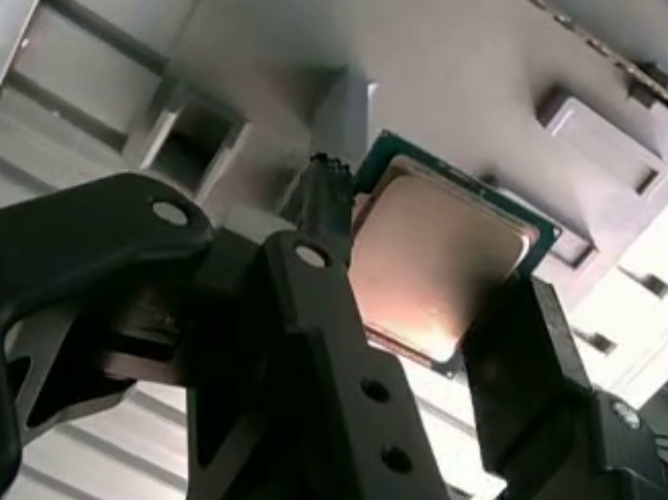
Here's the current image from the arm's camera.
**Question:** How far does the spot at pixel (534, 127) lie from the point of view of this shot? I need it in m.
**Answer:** Depth: 0.350 m.

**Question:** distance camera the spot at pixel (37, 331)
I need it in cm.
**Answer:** The spot at pixel (37, 331) sits about 9.2 cm away.

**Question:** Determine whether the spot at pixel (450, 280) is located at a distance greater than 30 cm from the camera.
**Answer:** no

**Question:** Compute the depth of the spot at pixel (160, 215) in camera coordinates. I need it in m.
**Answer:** Looks like 0.111 m.

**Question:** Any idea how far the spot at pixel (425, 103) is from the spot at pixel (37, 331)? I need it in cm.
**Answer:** Around 27.5 cm.

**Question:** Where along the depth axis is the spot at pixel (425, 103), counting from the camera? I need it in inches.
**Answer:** The spot at pixel (425, 103) sits about 13.7 in away.

